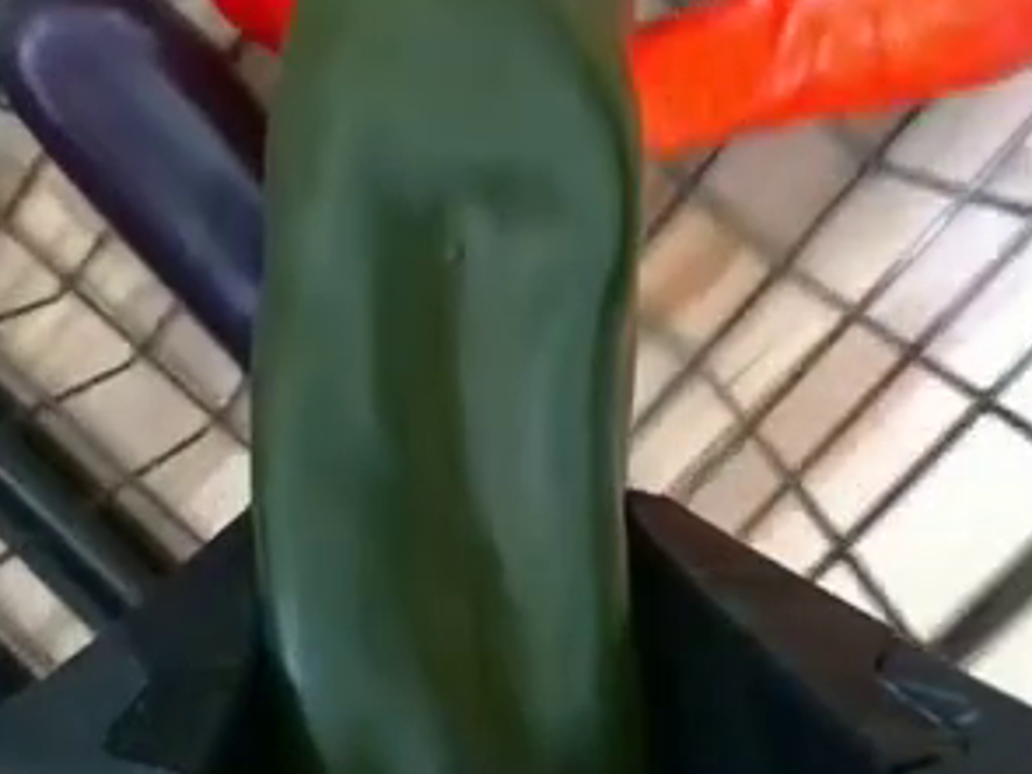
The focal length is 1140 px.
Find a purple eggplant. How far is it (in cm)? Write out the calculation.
Position in the image: (131, 99)
Opposite edges: (99, 206), (240, 80)
Size in the image = √((240 − 99)² + (206 − 80)²) = 189 px
Real size ≈ 4.0 cm
Distance from the camera = focal length × real size / size in the image = 1140 × 4.0 / 189 = 24.1 cm
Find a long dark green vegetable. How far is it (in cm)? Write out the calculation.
Position in the image: (449, 141)
Opposite edges: (258, 390), (629, 374)
Size in the image = √((629 − 258)² + (390 − 374)²) = 371 px
Real size ≈ 2.7 cm
Distance from the camera = focal length × real size / size in the image = 1140 × 2.7 / 371 = 8.3 cm
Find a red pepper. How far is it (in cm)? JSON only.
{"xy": [925, 1], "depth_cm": 19.7}
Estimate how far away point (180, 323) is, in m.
0.28
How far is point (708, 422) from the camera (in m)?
0.25
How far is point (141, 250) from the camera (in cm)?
24.1
